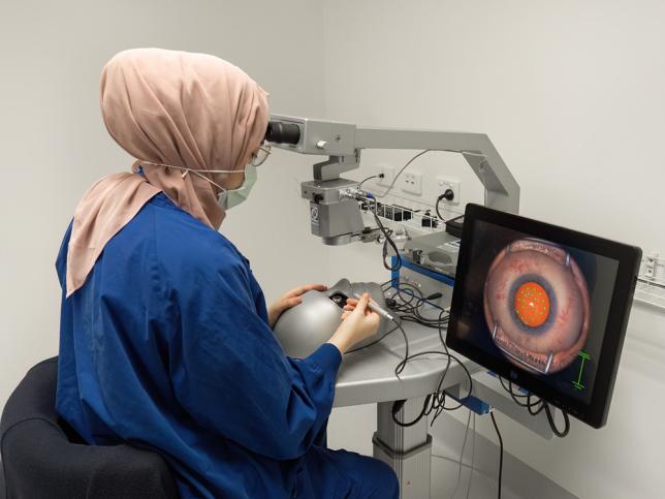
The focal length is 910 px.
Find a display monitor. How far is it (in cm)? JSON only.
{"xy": [543, 308], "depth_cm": 170.3}
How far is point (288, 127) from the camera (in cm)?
177.1
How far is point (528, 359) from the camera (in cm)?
173.8
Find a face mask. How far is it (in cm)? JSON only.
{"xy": [224, 193], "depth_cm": 181.0}
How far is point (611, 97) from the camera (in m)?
2.087
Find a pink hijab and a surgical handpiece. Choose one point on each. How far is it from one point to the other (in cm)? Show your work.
Pink hijab: pixel (167, 135), depth ≈ 165.4 cm
Surgical handpiece: pixel (376, 308), depth ≈ 197.8 cm
Gap across the image ≈ 51.9 cm
Depth gap = 197.8 − 165.4 = 32.4 cm
Distance = √(gap across the image² + depth gap²) = √(51.9² + 32.4²) = 61.2 cm
